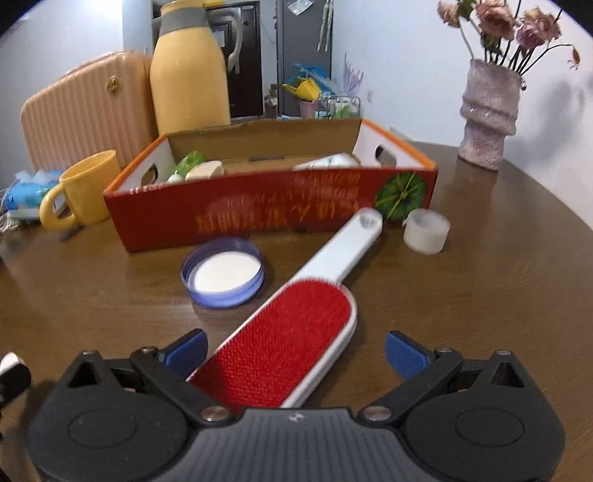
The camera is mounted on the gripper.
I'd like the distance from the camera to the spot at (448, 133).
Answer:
That's 87.4 cm.
